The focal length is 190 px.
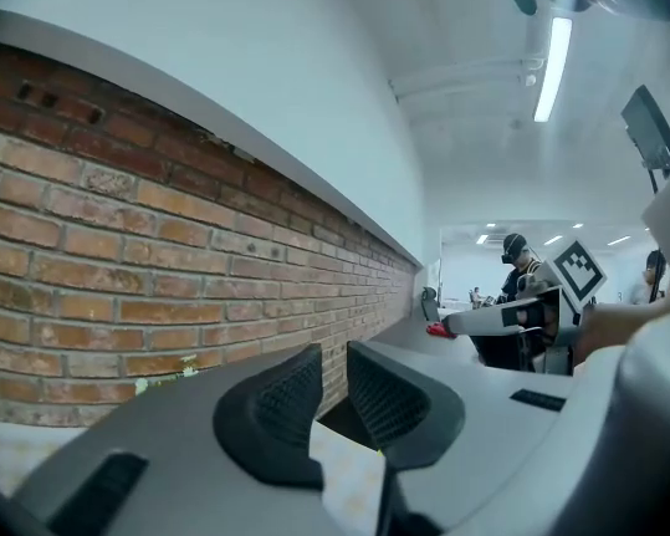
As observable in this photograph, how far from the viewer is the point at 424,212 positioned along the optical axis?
8.382 ft

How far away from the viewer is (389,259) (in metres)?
1.537

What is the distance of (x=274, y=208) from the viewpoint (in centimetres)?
54.0

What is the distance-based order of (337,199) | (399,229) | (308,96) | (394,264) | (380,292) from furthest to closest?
(394,264) → (380,292) → (399,229) → (337,199) → (308,96)

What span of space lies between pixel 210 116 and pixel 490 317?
1.769 feet

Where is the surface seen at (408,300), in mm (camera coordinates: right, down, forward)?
(952, 426, 2356)

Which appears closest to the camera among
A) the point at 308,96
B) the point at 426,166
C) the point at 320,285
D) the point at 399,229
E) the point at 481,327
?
the point at 481,327

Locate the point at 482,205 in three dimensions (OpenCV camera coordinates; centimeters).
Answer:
(213.5, -85.9, 222.4)

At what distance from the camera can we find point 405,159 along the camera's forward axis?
1.465m

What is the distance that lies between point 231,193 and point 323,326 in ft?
2.030

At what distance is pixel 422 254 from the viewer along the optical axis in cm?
226.9

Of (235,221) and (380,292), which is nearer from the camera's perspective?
(235,221)

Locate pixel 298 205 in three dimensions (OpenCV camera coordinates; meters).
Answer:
(-0.126, -0.218, 0.626)

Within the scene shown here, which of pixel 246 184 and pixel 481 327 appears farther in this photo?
pixel 246 184

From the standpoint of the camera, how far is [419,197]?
2.093 m

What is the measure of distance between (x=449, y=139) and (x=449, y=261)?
283.4cm

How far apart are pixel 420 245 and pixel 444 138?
156.8 cm

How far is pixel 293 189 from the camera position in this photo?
1.960 feet

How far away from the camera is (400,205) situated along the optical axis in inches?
50.45

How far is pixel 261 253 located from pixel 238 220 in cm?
11.5

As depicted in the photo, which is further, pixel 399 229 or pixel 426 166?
pixel 426 166

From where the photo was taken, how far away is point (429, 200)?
2644 millimetres

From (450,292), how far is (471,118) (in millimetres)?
3507
